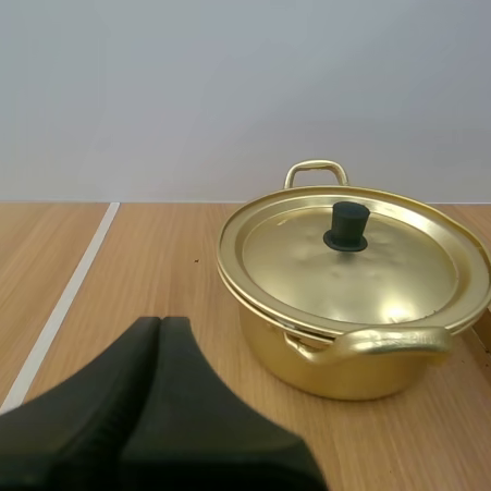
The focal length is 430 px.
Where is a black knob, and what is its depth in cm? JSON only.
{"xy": [348, 219], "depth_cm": 25.8}
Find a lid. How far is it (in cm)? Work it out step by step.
Pixel: (334, 261)
Opposite edges: (237, 210), (475, 318)
Size in the image = sqrt((475 - 237)^2 + (318 - 210)^2) = 261 px
Actual size ≈ 16.7 cm
Depth = focal length * actual size / size in the image = 430 * 16.7 / 261 = 27.5 cm
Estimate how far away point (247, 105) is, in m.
0.431
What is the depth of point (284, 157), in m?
0.460
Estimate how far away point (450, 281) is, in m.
0.245
